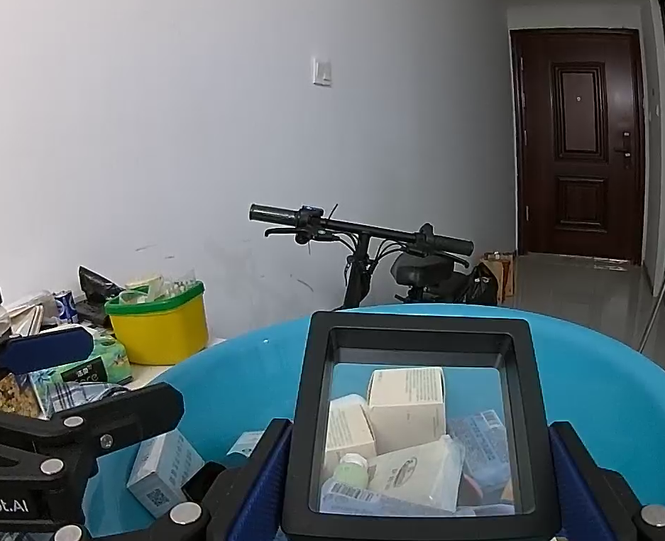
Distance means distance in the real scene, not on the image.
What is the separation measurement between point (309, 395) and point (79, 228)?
2.703 ft

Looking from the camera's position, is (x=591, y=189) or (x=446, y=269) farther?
(x=591, y=189)

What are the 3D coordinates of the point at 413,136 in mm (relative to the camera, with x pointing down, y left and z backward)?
(-621, -353, -1926)

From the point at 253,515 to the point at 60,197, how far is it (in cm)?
84.1

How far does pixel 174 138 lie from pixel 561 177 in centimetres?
353.8

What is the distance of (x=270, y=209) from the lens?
2.967ft

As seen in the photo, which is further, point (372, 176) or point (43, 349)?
point (372, 176)

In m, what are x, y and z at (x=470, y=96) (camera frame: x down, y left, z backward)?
(-1.143, -0.841, -2.558)

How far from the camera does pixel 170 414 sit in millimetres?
153

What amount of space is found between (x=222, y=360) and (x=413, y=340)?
0.782 ft

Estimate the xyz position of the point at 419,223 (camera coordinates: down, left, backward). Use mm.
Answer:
(-226, -413, -2060)

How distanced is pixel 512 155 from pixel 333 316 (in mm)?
3943

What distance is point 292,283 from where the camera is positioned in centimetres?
132.8

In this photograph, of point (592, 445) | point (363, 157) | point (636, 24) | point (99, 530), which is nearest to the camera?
point (99, 530)

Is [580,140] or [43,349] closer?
[43,349]

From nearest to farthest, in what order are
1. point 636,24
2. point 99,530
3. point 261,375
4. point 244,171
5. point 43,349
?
point 99,530, point 43,349, point 261,375, point 244,171, point 636,24

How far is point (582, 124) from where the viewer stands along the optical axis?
10.654 ft

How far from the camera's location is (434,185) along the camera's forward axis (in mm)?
2173

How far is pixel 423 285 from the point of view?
1.28 m

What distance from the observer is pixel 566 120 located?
332.1 centimetres

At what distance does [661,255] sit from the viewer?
95.76 inches

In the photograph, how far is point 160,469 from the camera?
0.633 ft

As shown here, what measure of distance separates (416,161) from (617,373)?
1851 millimetres
